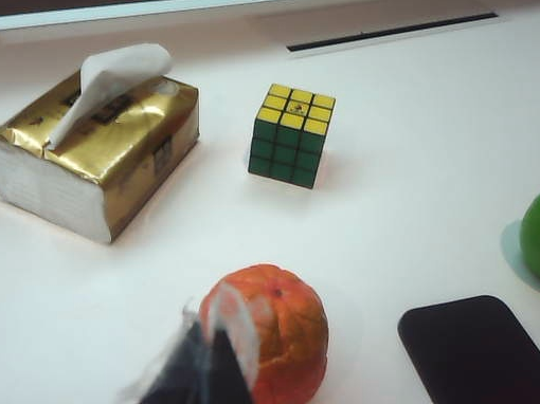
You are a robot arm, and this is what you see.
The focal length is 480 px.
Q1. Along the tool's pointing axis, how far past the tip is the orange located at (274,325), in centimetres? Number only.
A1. 9.6

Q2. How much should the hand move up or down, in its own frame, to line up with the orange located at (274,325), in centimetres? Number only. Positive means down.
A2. 10.4

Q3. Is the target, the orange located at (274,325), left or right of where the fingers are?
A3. right

